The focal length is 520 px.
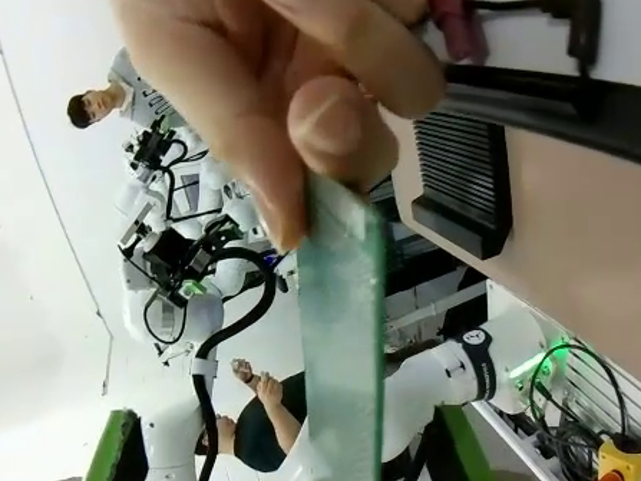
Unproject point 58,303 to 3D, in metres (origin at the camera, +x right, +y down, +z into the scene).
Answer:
(-2.571, 0.603, 4.595)

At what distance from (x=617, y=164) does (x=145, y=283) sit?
0.64 m

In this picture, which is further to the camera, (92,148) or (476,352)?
(92,148)

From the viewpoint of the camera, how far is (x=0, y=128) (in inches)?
151.67

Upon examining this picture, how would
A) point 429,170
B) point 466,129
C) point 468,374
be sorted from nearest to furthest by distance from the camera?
point 466,129 → point 429,170 → point 468,374

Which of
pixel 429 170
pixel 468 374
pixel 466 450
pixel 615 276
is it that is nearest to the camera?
pixel 466 450

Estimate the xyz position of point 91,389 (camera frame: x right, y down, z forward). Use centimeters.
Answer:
(-209.8, 136.7, 428.5)

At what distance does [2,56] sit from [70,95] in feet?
2.41

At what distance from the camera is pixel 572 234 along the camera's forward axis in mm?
491

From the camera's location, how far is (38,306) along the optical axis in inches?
177.71

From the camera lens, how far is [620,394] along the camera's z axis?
664mm

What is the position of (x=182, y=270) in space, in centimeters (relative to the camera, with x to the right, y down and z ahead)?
(-19.9, 4.3, 73.0)

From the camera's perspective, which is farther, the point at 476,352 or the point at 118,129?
the point at 118,129

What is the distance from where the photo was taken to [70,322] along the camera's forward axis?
4.72 m

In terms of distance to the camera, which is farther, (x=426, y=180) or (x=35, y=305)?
(x=35, y=305)

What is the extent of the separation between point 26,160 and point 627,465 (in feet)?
15.46

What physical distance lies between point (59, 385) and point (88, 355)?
53.3cm

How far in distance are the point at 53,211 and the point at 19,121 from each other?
2.965 ft

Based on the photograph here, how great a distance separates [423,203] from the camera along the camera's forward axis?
725 millimetres

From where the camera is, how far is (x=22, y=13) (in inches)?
141.76

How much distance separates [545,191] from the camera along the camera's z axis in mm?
516

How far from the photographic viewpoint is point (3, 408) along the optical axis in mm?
3959

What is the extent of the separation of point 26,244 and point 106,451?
16.305ft
